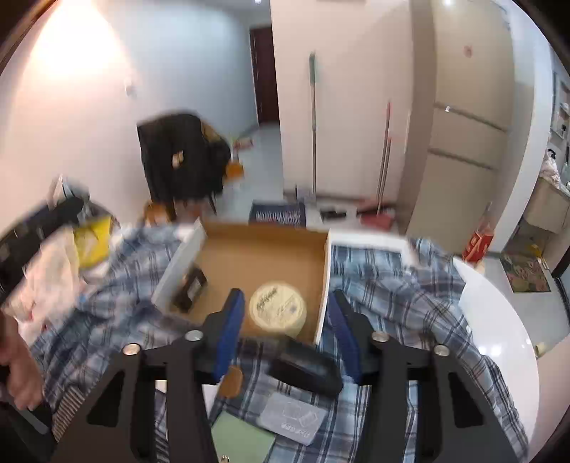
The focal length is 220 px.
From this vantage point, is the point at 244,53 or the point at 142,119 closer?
the point at 142,119

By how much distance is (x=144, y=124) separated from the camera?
1.092 m

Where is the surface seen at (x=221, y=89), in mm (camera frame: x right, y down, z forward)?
(-917, -2178, 2576)

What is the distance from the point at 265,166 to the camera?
2.437 m

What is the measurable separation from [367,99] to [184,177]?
134.3cm

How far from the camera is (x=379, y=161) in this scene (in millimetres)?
1435

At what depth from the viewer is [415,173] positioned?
1.107m

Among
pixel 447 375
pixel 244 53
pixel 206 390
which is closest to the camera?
pixel 447 375

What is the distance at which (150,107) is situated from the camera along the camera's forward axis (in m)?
1.542

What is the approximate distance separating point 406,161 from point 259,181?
140.8 cm

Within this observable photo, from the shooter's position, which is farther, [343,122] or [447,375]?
[343,122]

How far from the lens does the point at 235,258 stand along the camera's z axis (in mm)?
372

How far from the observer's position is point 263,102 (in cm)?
365.9

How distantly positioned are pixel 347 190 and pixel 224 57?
2812mm

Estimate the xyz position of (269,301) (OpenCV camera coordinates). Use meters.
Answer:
(-0.017, 0.078, 0.259)

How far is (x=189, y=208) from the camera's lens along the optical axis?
1.851 metres

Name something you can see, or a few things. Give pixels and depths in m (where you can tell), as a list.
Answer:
- cream tin (278,308): 0.252 m
- plaid cloth (392,285): 0.294 m
- cardboard box (263,256): 0.370 m
- black case (302,370)
- grey card box (294,416): 0.190 m
- green booklet (242,437)

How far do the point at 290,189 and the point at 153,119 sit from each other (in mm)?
1236
